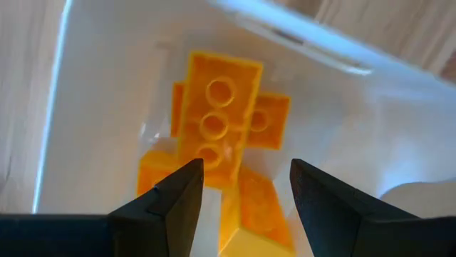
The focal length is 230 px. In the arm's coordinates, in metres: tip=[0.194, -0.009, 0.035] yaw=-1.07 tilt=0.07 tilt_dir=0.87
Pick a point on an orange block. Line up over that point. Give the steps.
Orange block: pixel (265, 138)
Going straight down, the gripper lands at: (247, 146)
Error right in the picture ≈ 0.011 m
Error up in the picture ≈ 0.005 m
Picture right, in the arm's axes = (cos(yaw), sin(yaw)) = (cos(-1.07), sin(-1.07)) = (0.480, -0.877)
Picture up, in the arm's axes = (-sin(yaw), cos(yaw)) = (0.877, 0.480)
Move = error right × picture right + error up × picture up = 0.011 × (0.480, -0.877) + 0.005 × (0.877, 0.480) = (0.010, -0.007) m
Goal = tip + move = (0.194, -0.009) + (0.010, -0.007) = (0.204, -0.016) m
Length of the move = √(0.010² + (-0.007)²) = 0.012 m
Lined up before the move (within 0.02 m)? 0.012 < 0.02, so yes
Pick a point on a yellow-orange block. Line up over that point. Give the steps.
Yellow-orange block: pixel (159, 165)
Going straight down, the gripper lands at: (247, 146)
Error right in the picture ≈ -0.055 m
Error up in the picture ≈ -0.012 m
Picture right, in the arm's axes = (cos(yaw), sin(yaw)) = (cos(-1.07), sin(-1.07)) = (0.480, -0.877)
Picture up, in the arm's axes = (-sin(yaw), cos(yaw)) = (0.877, 0.480)
Move = error right × picture right + error up × picture up = -0.055 × (0.480, -0.877) + (-0.012) × (0.877, 0.480) = (-0.037, 0.042) m
Goal = tip + move = (0.194, -0.009) + (-0.037, 0.042) = (0.157, 0.033) m
Length of the move = √((-0.037)² + 0.042²) = 0.056 m
Lined up before the move (within 0.02 m)? 0.056 ≥ 0.02, so no
